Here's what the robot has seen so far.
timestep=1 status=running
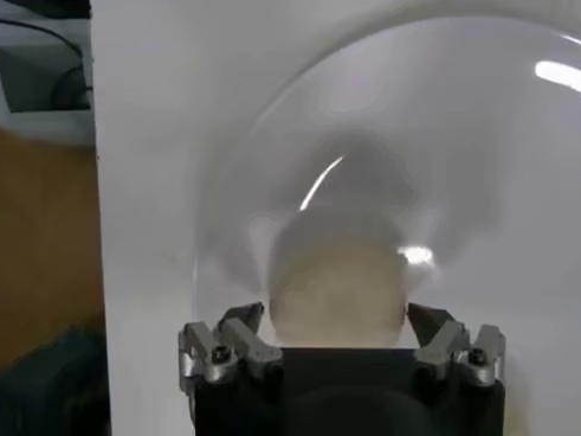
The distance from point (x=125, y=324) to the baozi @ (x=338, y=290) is 5.7 inches.
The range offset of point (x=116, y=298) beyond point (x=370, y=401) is 5.2 inches.
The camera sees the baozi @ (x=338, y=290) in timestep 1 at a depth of 9.5 inches.
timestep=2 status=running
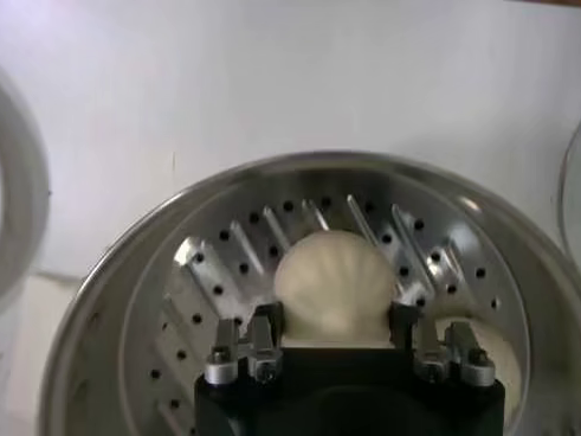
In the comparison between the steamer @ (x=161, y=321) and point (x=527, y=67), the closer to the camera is the steamer @ (x=161, y=321).
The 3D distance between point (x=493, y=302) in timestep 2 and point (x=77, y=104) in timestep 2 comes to 16.1 inches.
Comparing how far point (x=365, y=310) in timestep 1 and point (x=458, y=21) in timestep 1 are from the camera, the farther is point (x=365, y=310) in timestep 1.
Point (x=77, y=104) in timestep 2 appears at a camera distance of 15.4 inches.
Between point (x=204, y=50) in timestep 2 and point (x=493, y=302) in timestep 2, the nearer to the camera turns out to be point (x=493, y=302) in timestep 2.
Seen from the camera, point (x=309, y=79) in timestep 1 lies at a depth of 8.8 inches.
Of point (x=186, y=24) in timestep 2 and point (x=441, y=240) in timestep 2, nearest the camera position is point (x=441, y=240) in timestep 2.
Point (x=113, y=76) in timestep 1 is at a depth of 9.9 inches.
